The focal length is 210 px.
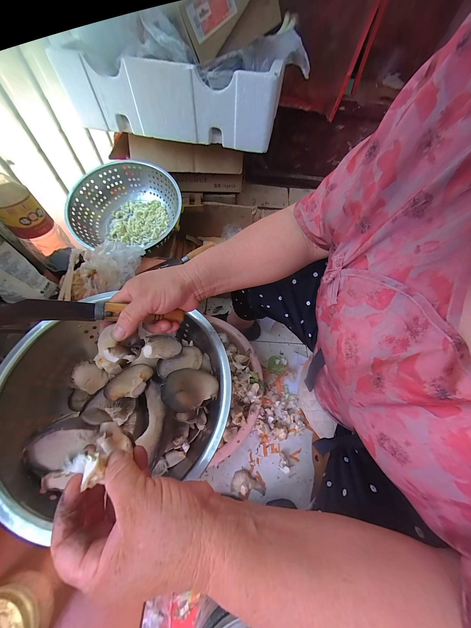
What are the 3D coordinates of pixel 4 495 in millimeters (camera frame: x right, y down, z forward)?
(-291, 228, 265)

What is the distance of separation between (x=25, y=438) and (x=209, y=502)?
14.03 inches

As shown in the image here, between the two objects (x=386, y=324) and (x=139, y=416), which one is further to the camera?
(x=139, y=416)

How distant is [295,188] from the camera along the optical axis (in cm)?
125.1

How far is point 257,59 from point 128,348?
753 mm

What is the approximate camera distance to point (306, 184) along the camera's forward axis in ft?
4.092

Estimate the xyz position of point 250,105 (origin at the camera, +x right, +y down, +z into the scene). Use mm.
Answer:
(37, -521, 526)

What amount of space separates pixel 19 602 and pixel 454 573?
0.511 m

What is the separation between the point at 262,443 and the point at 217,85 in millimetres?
975

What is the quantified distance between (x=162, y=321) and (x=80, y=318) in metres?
0.090

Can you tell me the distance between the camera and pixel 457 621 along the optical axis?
0.136 meters

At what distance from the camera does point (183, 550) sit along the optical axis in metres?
0.140

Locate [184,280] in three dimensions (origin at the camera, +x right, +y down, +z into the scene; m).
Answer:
(-0.063, -0.041, 0.256)

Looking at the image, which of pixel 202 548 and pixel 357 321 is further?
pixel 357 321

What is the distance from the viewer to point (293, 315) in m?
0.429

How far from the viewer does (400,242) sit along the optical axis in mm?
196

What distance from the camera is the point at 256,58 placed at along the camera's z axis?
52.7 cm

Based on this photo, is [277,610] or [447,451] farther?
[447,451]

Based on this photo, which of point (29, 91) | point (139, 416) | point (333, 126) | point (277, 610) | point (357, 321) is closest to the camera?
point (277, 610)

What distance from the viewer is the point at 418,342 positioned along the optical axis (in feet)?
0.566

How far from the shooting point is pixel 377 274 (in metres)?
0.203

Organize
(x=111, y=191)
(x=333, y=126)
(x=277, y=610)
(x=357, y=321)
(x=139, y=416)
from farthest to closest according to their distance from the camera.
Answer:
(x=333, y=126), (x=111, y=191), (x=139, y=416), (x=357, y=321), (x=277, y=610)

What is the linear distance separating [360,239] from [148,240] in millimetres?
658
